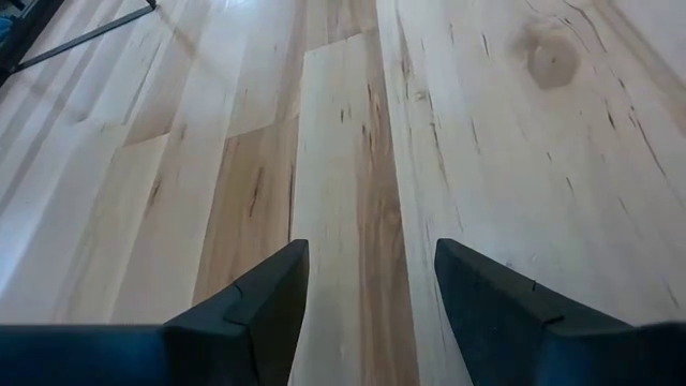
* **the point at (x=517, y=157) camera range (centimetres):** 12
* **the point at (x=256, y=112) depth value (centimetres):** 19
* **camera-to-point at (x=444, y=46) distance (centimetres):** 16
